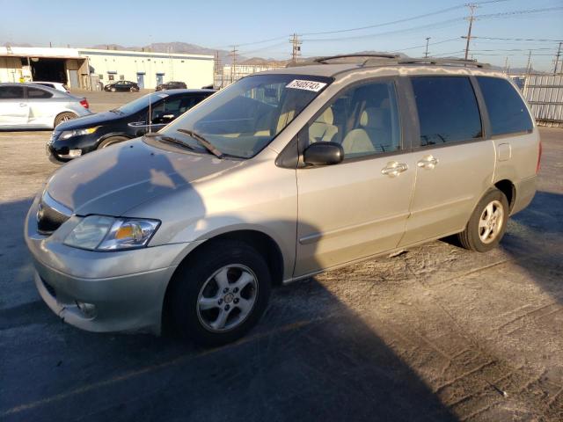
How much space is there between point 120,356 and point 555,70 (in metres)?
37.2

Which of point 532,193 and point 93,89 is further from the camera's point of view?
point 93,89

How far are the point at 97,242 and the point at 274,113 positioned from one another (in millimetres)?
1640

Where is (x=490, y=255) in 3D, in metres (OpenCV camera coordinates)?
(2.22, 0.47, 4.67)

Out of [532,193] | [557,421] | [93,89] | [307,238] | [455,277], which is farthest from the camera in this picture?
[93,89]

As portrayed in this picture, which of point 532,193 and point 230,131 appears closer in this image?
point 230,131

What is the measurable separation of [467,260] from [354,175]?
201 centimetres

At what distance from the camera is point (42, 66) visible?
172 feet

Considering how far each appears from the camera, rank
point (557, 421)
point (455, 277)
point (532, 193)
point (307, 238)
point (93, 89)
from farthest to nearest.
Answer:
point (93, 89) > point (532, 193) > point (455, 277) > point (307, 238) > point (557, 421)

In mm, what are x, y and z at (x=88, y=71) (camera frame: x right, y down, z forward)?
(-22773, -16444, 51812)

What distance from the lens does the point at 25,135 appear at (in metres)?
12.4

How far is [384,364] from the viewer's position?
2.82 m

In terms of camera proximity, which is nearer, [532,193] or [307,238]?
[307,238]

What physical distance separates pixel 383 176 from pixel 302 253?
897 millimetres

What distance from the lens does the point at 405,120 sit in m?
3.57

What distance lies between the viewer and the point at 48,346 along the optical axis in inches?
114

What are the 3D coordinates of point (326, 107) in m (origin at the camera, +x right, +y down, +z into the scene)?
(0.33, -0.75, 3.19)

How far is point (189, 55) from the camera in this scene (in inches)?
2413

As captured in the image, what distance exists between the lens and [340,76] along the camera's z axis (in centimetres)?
331

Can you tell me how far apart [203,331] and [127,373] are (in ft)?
1.67

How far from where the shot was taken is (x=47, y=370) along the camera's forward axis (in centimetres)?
267

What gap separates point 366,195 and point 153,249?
1.64m

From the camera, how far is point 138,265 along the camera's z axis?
2.46 metres
